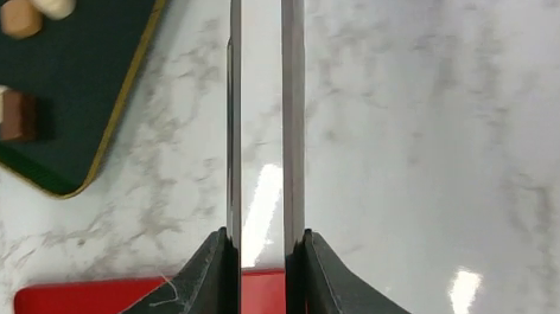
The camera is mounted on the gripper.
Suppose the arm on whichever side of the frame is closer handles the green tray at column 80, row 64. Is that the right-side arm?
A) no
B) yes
A
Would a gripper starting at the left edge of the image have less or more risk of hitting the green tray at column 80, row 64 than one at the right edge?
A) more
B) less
A
